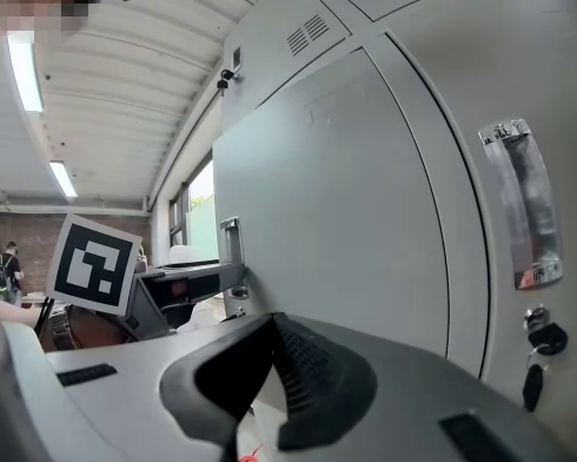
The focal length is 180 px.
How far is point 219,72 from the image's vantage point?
3.643 feet

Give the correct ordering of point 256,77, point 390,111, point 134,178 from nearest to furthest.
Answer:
point 390,111 → point 256,77 → point 134,178

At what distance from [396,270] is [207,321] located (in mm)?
1377

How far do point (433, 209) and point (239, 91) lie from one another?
375mm

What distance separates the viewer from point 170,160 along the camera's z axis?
6.779 ft

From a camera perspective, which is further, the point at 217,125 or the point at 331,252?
the point at 217,125

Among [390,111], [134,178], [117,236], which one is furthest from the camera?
[134,178]

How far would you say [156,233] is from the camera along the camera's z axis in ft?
9.350

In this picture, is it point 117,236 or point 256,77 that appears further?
point 256,77

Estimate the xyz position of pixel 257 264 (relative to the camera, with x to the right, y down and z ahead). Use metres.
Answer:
(-0.037, 0.041, 0.211)

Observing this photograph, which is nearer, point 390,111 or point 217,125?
point 390,111

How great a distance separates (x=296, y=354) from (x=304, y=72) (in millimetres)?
291

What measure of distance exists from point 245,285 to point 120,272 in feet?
0.476

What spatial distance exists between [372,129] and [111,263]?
238 mm

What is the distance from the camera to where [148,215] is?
3.183 metres

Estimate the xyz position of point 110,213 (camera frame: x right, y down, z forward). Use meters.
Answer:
(-3.624, -0.319, 2.638)

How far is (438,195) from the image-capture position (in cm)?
10.8

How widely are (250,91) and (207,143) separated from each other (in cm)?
195.8

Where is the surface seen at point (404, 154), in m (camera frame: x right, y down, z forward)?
(0.094, -0.060, 0.123)

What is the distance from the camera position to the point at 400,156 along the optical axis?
0.410ft

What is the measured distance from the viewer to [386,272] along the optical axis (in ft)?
0.469

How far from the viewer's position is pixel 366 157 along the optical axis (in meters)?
0.142

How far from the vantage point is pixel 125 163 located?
77.25 inches
